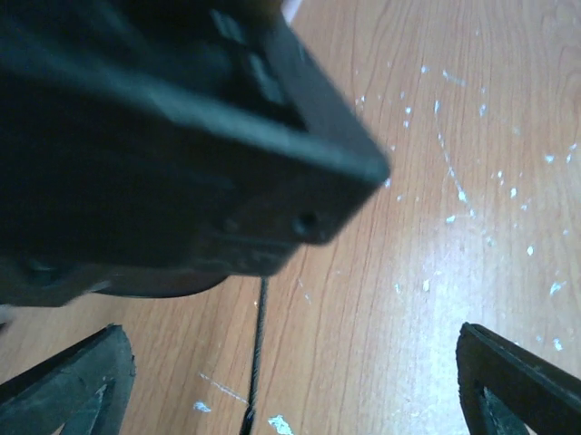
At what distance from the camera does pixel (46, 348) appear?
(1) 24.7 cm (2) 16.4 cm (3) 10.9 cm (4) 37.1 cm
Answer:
2
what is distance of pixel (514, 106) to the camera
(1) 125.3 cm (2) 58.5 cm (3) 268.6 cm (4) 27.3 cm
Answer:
4
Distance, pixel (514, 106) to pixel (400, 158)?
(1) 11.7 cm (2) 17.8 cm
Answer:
1
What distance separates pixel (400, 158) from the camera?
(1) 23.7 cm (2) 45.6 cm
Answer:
1
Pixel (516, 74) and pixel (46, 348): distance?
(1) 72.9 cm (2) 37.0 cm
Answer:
2
